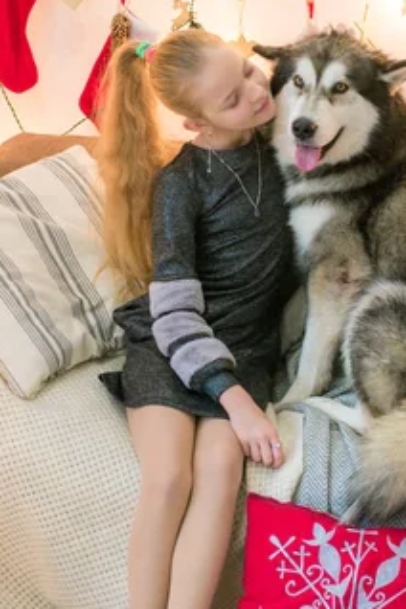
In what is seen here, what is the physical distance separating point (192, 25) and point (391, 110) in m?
0.77

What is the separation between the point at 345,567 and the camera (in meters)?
2.01

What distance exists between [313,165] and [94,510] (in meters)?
0.78

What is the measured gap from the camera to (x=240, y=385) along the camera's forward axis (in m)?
2.16

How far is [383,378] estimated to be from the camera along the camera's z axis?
87.3 inches

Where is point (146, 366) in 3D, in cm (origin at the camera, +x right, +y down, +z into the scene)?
(-11, 12, 224)

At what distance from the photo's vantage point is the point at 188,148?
7.74 feet

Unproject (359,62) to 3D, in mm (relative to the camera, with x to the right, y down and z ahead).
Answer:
(315, -490, 2344)

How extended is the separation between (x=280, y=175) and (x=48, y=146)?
0.74m

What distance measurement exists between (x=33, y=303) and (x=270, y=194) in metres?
0.53

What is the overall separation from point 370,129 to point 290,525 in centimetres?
83

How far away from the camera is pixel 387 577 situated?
6.56 ft

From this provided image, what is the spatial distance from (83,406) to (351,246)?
62 centimetres

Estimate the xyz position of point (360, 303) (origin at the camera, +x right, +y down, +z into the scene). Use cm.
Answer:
(31, 0, 230)

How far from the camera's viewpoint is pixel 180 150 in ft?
7.86

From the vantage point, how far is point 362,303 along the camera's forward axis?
230 centimetres

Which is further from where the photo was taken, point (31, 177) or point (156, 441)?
point (31, 177)

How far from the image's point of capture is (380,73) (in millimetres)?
2365

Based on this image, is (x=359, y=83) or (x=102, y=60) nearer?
(x=359, y=83)

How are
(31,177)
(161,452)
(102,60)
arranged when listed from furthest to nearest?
1. (102,60)
2. (31,177)
3. (161,452)

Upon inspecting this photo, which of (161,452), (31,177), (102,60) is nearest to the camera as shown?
(161,452)

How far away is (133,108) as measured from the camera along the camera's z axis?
7.85 feet

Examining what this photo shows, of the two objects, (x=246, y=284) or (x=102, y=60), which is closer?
(x=246, y=284)
